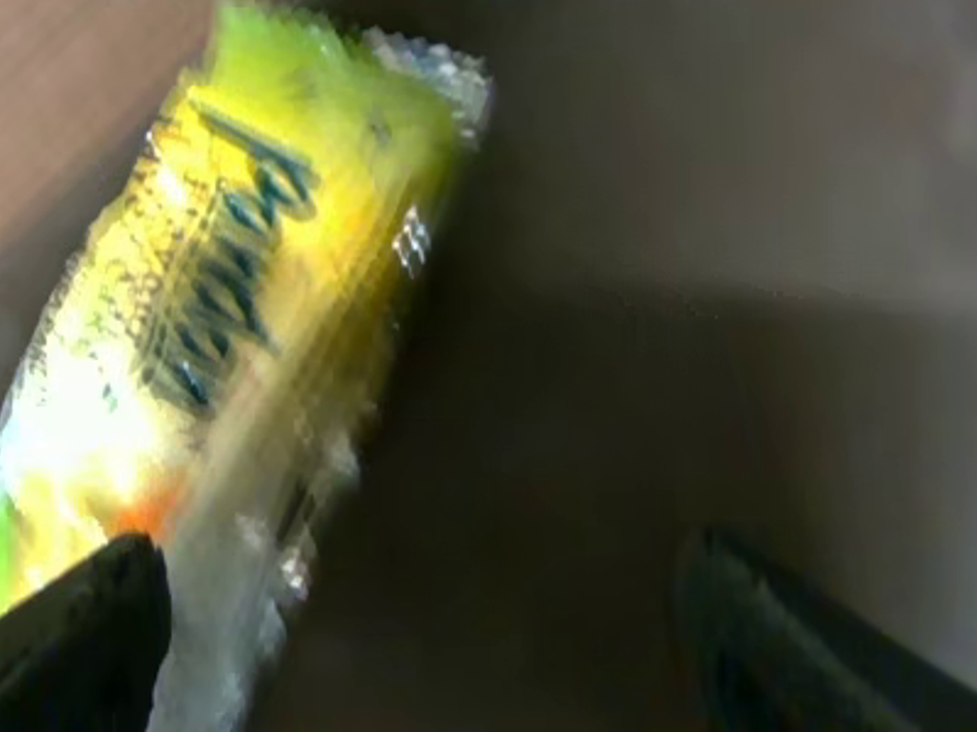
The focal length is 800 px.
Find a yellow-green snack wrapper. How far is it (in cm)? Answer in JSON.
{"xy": [206, 356], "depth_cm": 10.7}
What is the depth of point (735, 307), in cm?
10.3
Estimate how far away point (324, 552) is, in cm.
11.9
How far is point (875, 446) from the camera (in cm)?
9.4
